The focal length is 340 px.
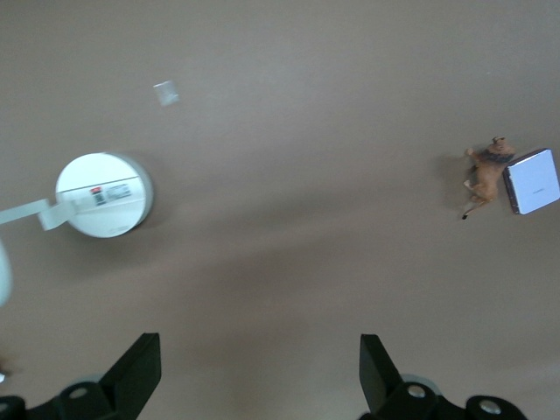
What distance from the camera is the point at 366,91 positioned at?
493mm

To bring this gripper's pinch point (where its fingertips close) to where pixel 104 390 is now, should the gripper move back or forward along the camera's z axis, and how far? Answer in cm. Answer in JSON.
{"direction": "back", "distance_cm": 5.4}

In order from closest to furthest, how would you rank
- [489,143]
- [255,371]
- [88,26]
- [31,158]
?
1. [88,26]
2. [31,158]
3. [489,143]
4. [255,371]

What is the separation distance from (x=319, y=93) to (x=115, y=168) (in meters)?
0.30

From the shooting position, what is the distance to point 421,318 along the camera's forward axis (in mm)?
576

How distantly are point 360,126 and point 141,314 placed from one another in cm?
44.8

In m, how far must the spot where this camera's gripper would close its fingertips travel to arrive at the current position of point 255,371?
0.46

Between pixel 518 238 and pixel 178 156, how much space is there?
56.2 cm

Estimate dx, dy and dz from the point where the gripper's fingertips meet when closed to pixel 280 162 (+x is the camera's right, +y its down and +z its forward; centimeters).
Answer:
(0.7, -13.9, 34.1)

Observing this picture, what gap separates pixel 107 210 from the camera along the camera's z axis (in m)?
0.47

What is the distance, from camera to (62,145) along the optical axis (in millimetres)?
477

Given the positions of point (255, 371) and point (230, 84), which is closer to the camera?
point (230, 84)

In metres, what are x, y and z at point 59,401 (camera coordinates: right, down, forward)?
(-0.066, 0.056, 0.100)

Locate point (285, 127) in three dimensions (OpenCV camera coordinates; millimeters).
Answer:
(4, -126, 495)

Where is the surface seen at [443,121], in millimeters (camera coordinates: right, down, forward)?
(243, -140, 511)

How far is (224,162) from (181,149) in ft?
0.21

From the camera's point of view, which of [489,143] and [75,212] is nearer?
[75,212]

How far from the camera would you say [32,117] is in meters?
0.47

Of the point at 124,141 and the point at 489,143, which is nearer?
the point at 124,141

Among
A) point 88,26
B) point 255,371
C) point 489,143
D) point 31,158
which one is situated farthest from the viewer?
point 255,371

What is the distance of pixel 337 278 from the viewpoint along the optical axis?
549 mm

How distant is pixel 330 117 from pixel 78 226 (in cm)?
38.8

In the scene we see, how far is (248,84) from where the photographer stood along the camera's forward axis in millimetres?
479

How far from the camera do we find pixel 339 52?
479 mm

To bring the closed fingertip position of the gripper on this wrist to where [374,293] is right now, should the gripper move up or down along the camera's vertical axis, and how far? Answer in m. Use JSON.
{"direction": "down", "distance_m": 0.070}

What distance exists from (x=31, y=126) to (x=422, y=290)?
0.64m

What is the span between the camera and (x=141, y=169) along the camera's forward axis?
48.3cm
